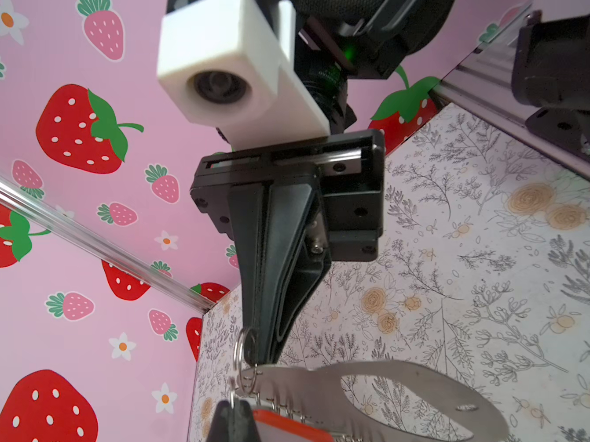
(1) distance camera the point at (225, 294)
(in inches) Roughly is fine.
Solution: 33in.
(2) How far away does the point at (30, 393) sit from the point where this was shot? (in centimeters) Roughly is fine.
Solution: 42cm.
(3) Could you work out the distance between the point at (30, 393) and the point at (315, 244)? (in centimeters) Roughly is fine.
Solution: 60cm.
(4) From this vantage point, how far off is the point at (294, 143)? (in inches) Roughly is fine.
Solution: 6in.
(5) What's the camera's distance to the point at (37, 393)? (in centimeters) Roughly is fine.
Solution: 42cm.
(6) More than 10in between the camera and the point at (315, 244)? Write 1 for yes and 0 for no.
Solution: 0
